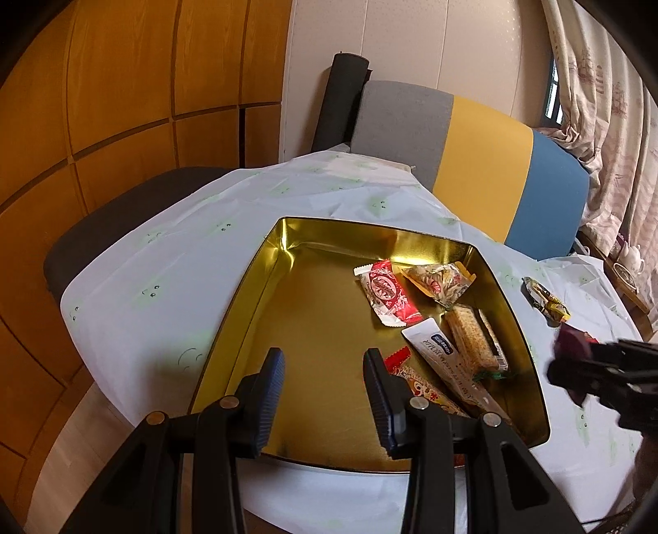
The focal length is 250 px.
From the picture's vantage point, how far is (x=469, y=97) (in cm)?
81.0

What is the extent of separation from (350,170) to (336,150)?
0.34m

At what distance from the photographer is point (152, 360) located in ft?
0.67

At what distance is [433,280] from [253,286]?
200 millimetres

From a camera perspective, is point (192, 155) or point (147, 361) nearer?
point (147, 361)

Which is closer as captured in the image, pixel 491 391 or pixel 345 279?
pixel 491 391

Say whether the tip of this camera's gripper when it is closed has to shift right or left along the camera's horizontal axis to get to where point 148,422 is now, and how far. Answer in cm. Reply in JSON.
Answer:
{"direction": "left", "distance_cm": 5.6}

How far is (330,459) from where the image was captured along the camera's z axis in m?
0.16

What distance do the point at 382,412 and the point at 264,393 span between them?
4.1 centimetres

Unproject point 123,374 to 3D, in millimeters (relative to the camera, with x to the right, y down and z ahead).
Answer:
(-198, 87, 185)

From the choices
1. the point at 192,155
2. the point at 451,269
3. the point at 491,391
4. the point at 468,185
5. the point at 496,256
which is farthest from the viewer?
the point at 468,185

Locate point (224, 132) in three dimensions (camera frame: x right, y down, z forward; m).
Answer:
(-0.409, -0.642, 0.860)

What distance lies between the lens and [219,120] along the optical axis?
2.618 feet

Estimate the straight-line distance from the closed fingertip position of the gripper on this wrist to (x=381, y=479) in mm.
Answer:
121

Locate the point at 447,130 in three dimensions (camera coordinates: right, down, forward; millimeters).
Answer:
(490, -615, 770)

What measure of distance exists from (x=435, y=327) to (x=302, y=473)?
0.20 metres

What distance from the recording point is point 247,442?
62 mm

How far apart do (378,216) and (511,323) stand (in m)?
0.30

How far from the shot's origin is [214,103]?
0.72m

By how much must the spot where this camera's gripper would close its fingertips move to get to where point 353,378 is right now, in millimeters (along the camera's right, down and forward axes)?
(28, 47, 84)

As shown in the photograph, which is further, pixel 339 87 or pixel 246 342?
pixel 339 87

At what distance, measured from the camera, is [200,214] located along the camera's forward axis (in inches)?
16.23

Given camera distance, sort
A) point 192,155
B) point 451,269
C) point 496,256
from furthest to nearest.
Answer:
point 192,155 > point 496,256 > point 451,269

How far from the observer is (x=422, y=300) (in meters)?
0.29

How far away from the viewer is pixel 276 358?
10.4 centimetres

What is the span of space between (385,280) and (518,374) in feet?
0.59

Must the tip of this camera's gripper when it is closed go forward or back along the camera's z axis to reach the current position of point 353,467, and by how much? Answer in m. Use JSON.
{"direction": "forward", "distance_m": 0.025}
